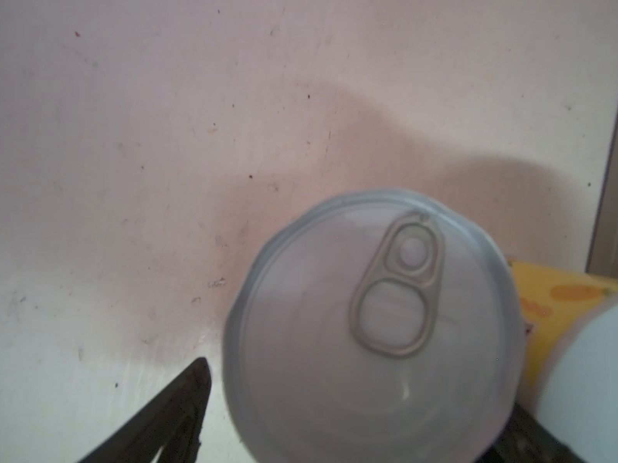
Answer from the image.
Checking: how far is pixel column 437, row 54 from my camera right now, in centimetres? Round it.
Roughly 12 centimetres from the viewpoint.
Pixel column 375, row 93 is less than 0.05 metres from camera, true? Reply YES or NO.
NO
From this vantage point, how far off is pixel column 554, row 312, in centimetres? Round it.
Somewhere near 7 centimetres.
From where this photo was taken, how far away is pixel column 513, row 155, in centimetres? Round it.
It's about 12 centimetres away.
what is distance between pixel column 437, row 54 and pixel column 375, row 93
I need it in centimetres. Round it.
Around 4 centimetres, point to point.
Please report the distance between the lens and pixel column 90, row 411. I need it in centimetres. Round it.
I'd say 12 centimetres.
